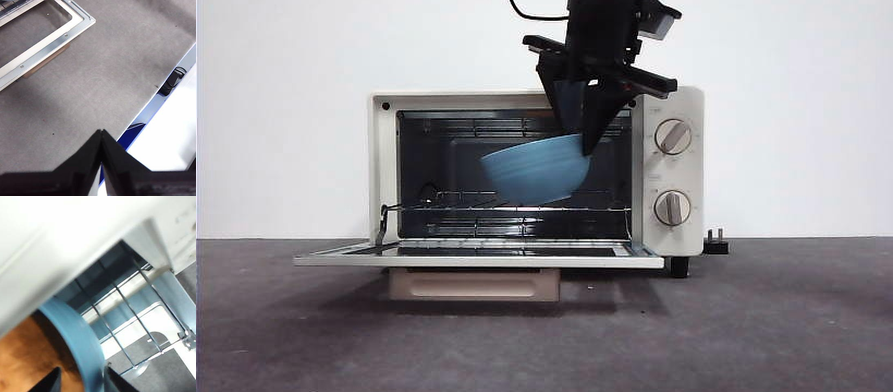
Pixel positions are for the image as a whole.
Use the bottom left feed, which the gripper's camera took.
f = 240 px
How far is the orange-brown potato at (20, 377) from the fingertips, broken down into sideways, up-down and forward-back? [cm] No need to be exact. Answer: 4cm left, 1cm down, 1cm forward.
